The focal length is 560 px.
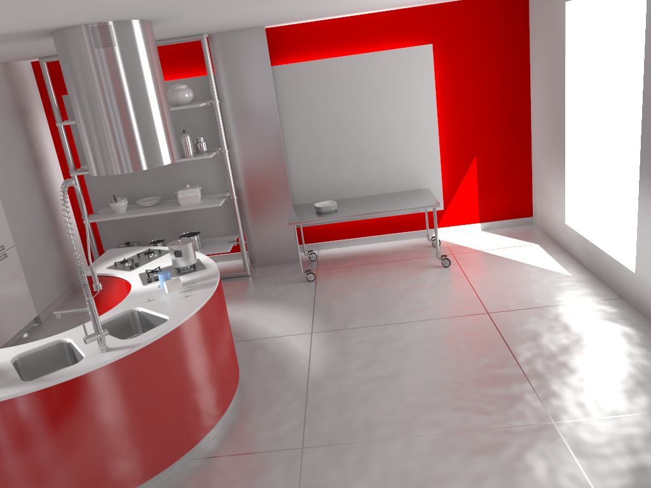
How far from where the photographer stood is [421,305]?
507cm

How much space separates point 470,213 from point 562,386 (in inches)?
133

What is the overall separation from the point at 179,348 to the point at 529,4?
517 cm

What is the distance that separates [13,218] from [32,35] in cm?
247

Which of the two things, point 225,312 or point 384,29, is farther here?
point 384,29

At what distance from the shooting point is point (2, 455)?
277cm

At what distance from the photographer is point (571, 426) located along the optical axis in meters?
3.28

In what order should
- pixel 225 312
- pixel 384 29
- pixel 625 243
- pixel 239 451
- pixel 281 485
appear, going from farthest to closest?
pixel 384 29, pixel 625 243, pixel 225 312, pixel 239 451, pixel 281 485

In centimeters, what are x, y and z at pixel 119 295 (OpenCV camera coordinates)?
(-158, 40, 431)

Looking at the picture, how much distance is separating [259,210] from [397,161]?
5.40 ft

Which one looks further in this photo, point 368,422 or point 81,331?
point 368,422

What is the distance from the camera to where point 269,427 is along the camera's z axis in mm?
3646

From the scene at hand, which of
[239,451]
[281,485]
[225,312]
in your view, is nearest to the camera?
[281,485]

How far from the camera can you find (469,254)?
6100mm

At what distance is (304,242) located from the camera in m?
6.90

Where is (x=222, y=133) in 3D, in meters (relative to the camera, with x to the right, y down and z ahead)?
(-1.07, -1.15, 5.87)

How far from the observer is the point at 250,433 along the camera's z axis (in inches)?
142

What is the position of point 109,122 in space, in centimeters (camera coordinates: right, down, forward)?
(-141, -79, 369)

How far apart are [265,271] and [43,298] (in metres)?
2.36

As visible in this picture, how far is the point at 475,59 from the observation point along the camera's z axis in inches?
244

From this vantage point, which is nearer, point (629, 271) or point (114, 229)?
point (629, 271)

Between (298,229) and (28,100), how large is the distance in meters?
3.30

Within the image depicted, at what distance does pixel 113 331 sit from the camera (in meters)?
3.48
